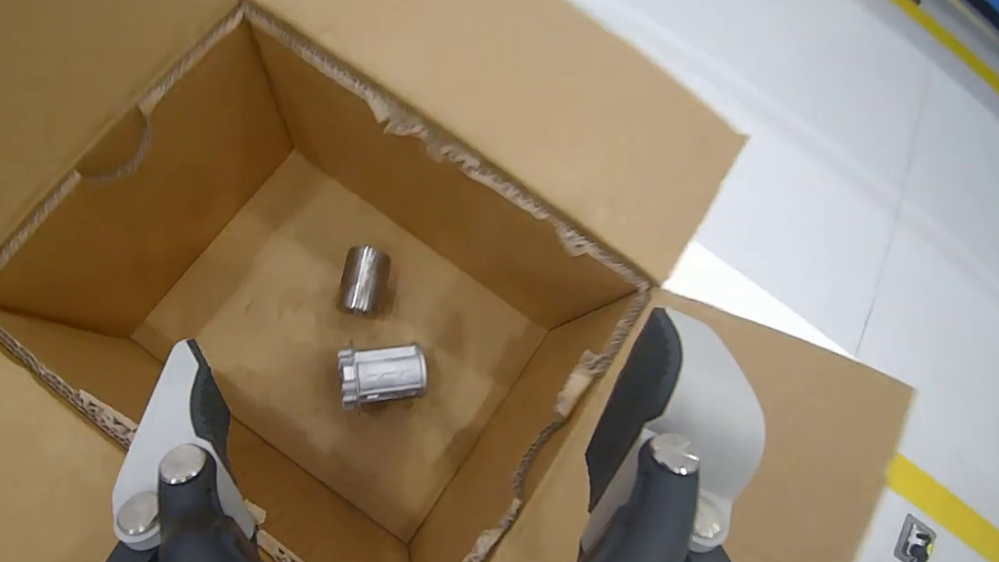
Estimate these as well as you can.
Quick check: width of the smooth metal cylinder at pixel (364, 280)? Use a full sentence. The breadth of the smooth metal cylinder at pixel (364, 280) is about 3.8cm.
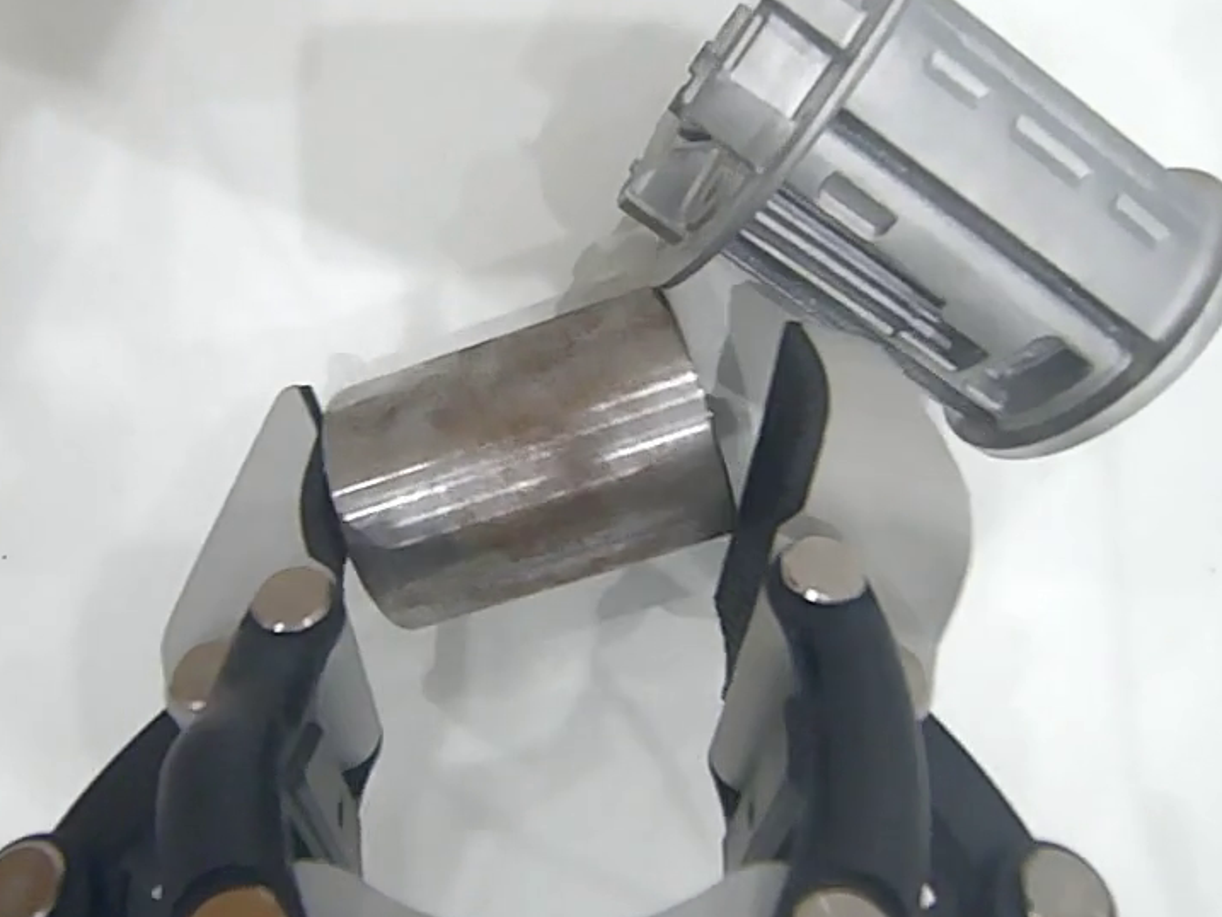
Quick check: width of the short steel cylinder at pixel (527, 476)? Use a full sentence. The breadth of the short steel cylinder at pixel (527, 476) is about 4.7cm.
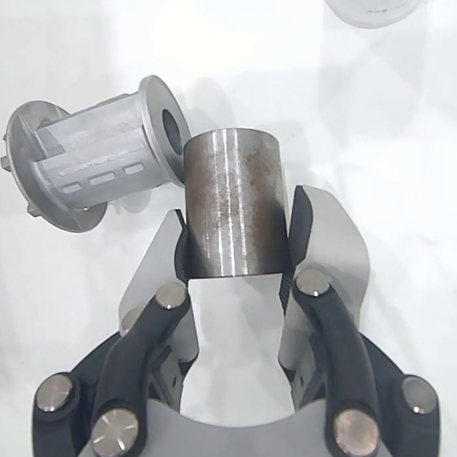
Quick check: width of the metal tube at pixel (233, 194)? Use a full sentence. The breadth of the metal tube at pixel (233, 194) is about 3.4cm.
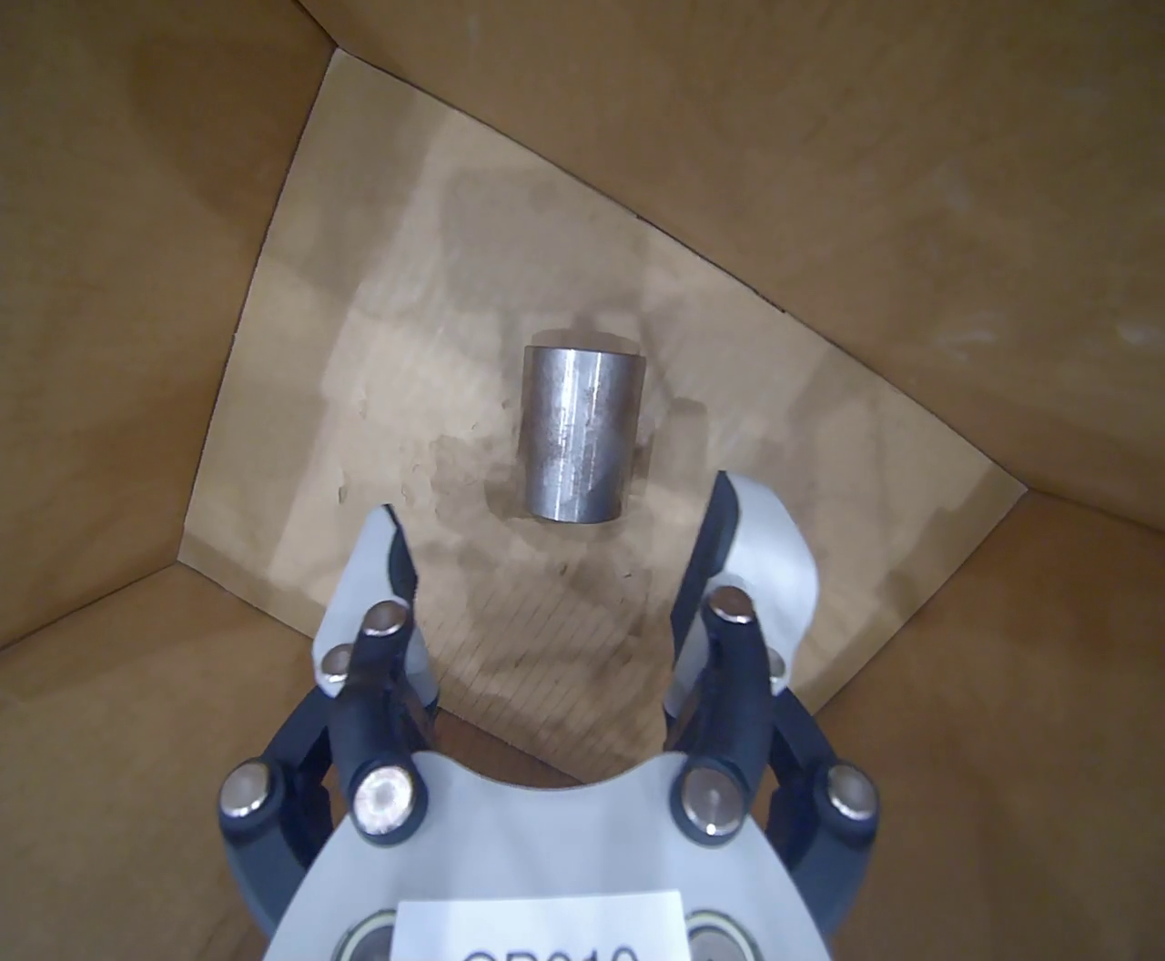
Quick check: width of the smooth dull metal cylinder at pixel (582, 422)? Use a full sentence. The breadth of the smooth dull metal cylinder at pixel (582, 422) is about 3.8cm.
